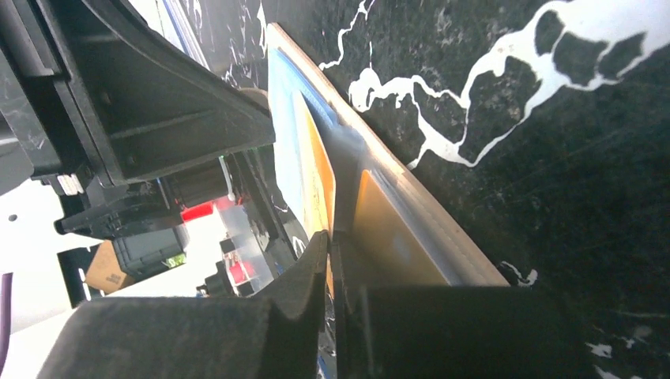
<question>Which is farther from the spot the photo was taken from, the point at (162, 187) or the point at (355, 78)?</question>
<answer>The point at (162, 187), by depth.</answer>
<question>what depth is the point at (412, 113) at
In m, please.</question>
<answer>0.094 meters.</answer>
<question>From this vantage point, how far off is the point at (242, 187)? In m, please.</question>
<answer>It's roughly 0.353 meters from the lens.</answer>
